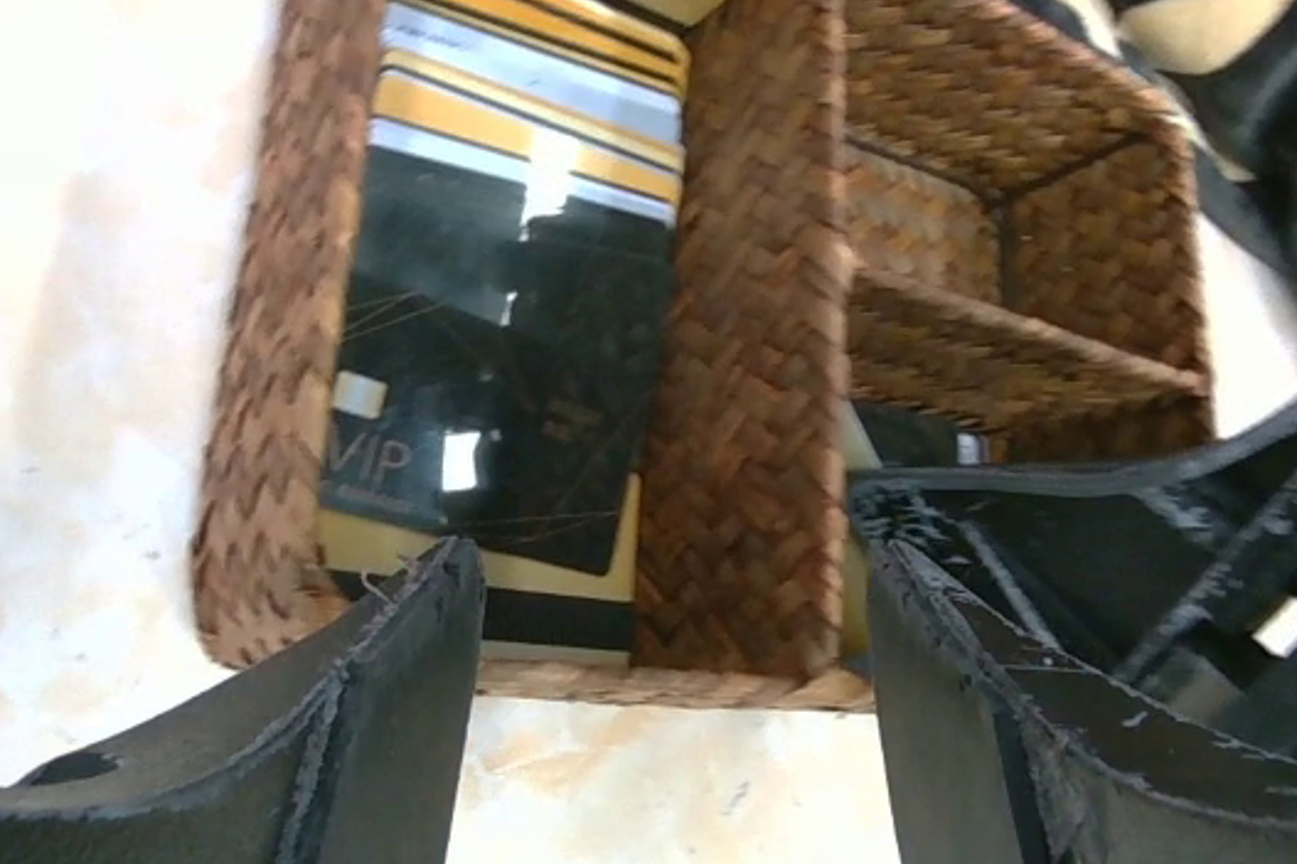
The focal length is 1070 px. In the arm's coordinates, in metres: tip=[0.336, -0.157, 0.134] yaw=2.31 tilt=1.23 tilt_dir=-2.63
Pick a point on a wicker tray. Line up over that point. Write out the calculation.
Wicker tray: at (941, 257)
Spot straight below the gripper: (398, 642)
Error right in the picture ≈ 0.182 m
Error up in the picture ≈ 0.144 m
Picture right, in the arm's axes = (cos(yaw), sin(yaw)) = (cos(2.31), sin(2.31)) = (-0.674, 0.739)
Picture up, in the arm's axes = (-sin(yaw), cos(yaw)) = (-0.739, -0.674)
Move = error right × picture right + error up × picture up = 0.182 × (-0.674, 0.739) + 0.144 × (-0.739, -0.674) = (-0.229, 0.037) m
New position = tip + move = (0.336, -0.157) + (-0.229, 0.037) = (0.107, -0.120) m
Length of the move = √((-0.229)² + 0.037²) = 0.232 m
Lined up already (within 0.02 m)? 0.232 ≥ 0.02, so no
